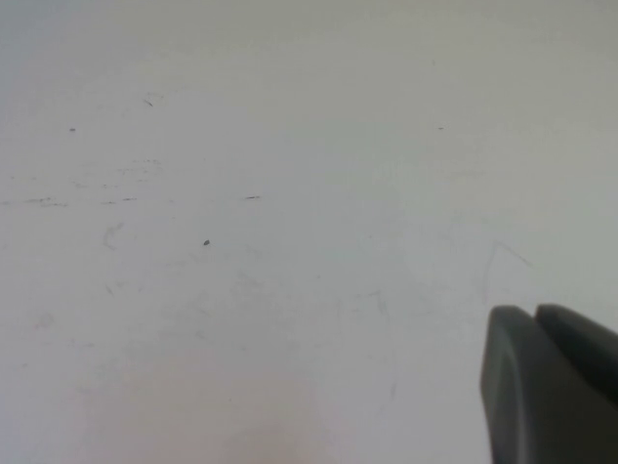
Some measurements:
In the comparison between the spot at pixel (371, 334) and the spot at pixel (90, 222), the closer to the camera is the spot at pixel (371, 334).
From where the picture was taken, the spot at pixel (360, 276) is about 289 mm away.
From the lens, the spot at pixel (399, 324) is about 276 mm away.
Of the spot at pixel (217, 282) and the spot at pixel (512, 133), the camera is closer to the spot at pixel (217, 282).
